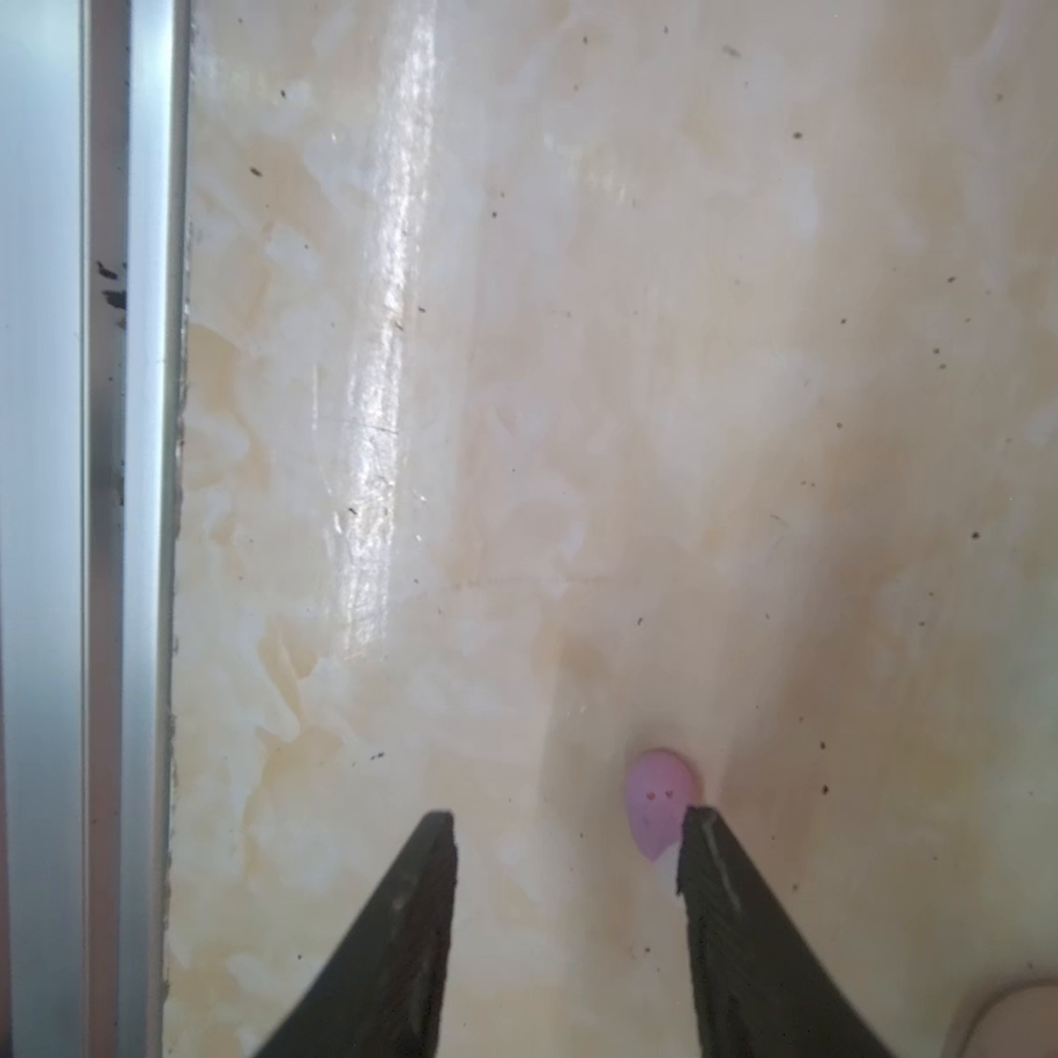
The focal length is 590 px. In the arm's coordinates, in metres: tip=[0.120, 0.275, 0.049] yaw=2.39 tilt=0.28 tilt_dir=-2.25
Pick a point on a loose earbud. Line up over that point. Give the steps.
Loose earbud: at (659, 796)
Going straight down, the gripper lands at: (570, 718)
Gap right in the picture ≈ 0.019 m
Gap up in the picture ≈ -0.013 m
Picture right, in the arm's axes = (cos(yaw), sin(yaw)) = (cos(2.39), sin(2.39)) = (-0.731, 0.683)
Picture up, in the arm's axes = (-sin(yaw), cos(yaw)) = (-0.683, -0.731)
Move = gap right · picture right + gap up · picture up = 0.019 · (-0.731, 0.683) + (-0.013) · (-0.683, -0.731) = (-0.005, 0.022) m
Target = tip + move = (0.120, 0.275) + (-0.005, 0.022) = (0.115, 0.297) m
Distance to move = √((-0.005)² + 0.022²) = 0.023 m
Already lined up (within 0.02 m)? 0.023 ≥ 0.02, so no
